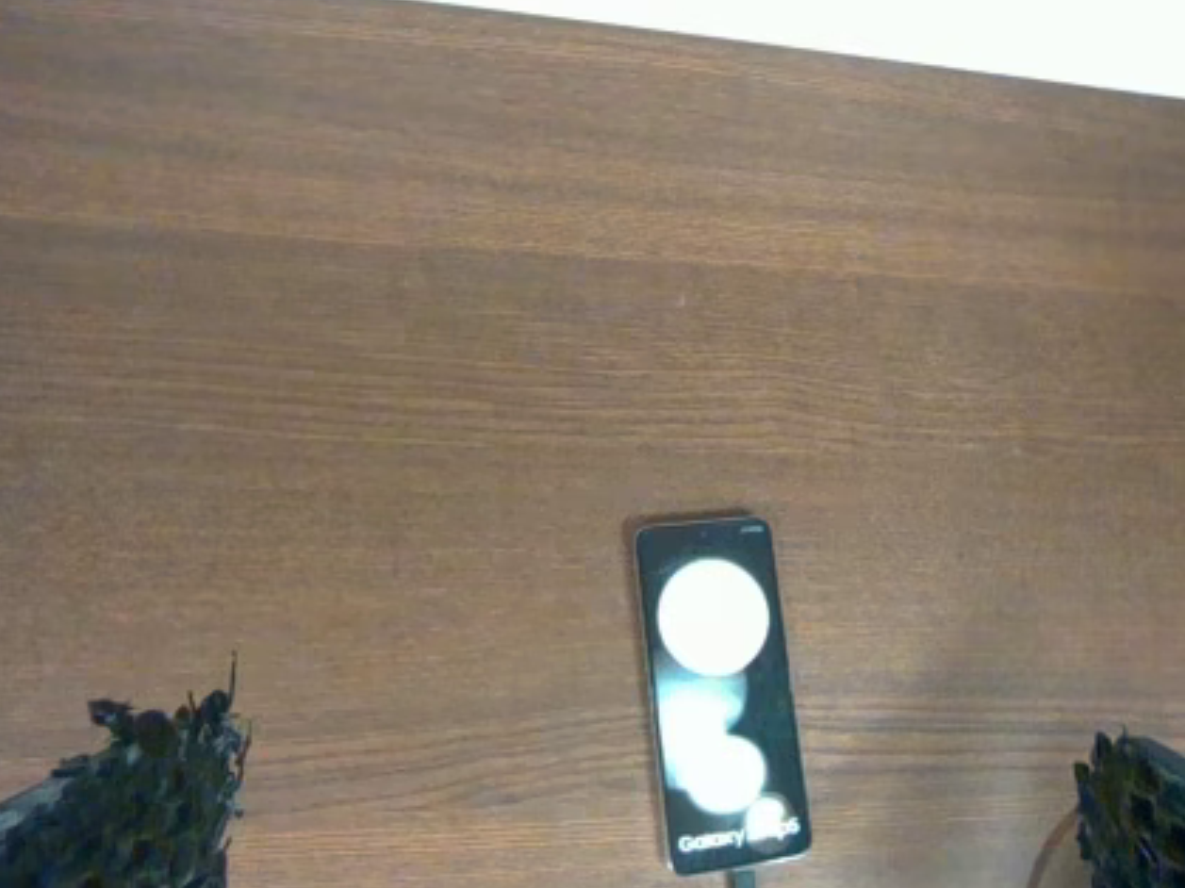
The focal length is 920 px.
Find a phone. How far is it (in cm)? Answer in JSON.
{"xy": [711, 606], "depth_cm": 45.9}
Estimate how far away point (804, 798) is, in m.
0.447
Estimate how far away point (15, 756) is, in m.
0.383
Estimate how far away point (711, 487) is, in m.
0.480
